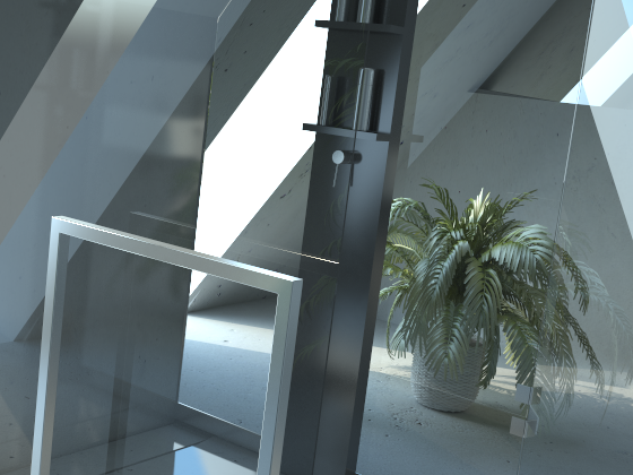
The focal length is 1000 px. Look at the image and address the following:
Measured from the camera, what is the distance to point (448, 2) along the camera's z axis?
2.76 meters

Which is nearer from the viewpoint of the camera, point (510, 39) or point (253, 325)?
point (253, 325)

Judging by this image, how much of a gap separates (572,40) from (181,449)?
1411 millimetres

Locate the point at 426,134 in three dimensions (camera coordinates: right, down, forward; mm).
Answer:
(306, -289, 2824)

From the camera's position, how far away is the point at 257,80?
1.89 metres

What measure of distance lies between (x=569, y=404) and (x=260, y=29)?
3.69 feet

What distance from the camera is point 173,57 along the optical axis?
6.58 feet

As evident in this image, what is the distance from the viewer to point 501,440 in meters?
2.75

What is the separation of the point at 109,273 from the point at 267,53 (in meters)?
0.62

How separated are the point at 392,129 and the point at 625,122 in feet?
2.61

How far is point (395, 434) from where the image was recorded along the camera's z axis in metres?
2.94

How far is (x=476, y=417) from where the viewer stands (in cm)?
279

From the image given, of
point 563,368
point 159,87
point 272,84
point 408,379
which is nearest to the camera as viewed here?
point 272,84

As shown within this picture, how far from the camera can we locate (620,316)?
2.06m

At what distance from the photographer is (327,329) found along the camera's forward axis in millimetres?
1829

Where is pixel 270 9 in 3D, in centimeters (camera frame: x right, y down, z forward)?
(-9, -42, 186)

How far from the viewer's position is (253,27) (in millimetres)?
1885

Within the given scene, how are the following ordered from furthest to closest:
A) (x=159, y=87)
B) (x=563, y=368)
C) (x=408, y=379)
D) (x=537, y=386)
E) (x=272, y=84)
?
1. (x=408, y=379)
2. (x=537, y=386)
3. (x=563, y=368)
4. (x=159, y=87)
5. (x=272, y=84)

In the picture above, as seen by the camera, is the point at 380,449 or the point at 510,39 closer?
the point at 510,39

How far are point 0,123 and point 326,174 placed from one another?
94 cm

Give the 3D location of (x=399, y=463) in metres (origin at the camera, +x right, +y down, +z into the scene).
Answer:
(0.24, 0.65, 2.94)

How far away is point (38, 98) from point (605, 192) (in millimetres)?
1284
